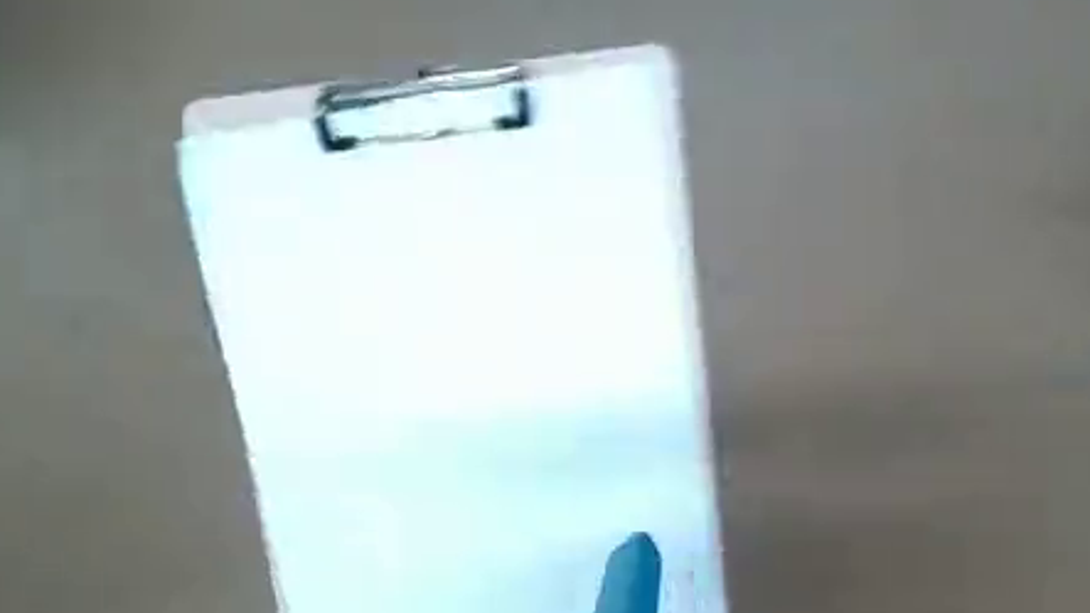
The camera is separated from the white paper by 0.44 meters.
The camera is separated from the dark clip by 0.41 meters.
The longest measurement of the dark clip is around 0.10 meters.
